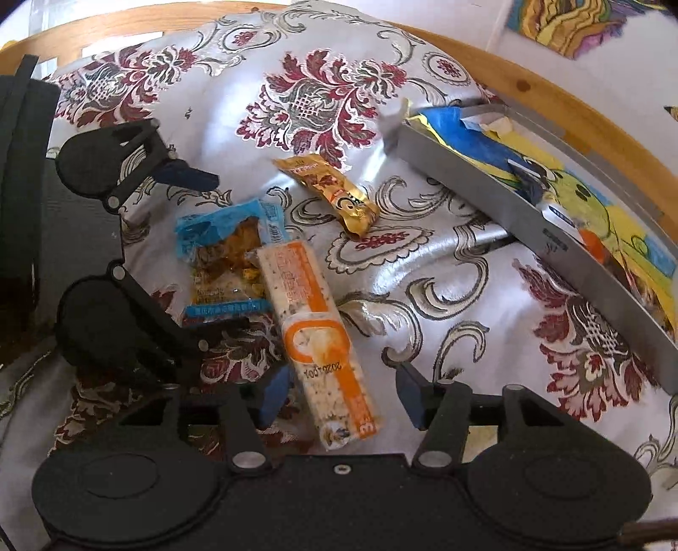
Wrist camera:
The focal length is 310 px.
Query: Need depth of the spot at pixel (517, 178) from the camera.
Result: 294 mm
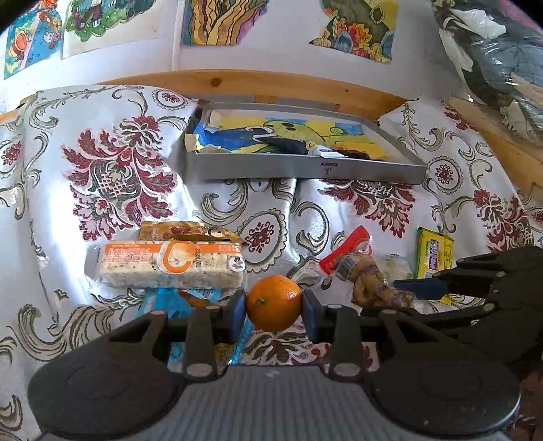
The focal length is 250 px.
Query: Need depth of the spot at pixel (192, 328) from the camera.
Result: 81 mm
